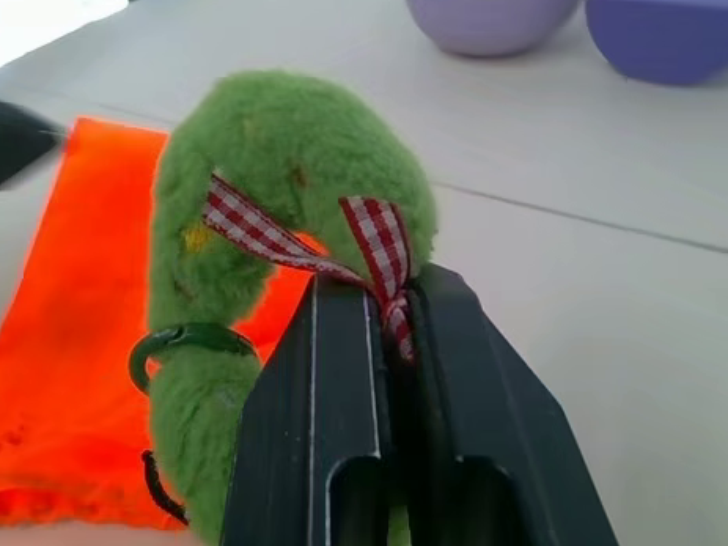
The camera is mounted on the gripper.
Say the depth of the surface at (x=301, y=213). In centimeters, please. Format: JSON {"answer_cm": 9.6}
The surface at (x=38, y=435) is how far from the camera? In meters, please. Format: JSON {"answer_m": 0.233}
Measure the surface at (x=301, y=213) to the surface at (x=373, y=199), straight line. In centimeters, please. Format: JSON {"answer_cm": 1.4}
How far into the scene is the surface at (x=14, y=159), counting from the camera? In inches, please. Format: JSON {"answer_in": 8.2}
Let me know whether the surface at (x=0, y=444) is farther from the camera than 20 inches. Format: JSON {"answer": false}
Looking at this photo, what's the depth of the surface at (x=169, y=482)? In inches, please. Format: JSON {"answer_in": 3.8}
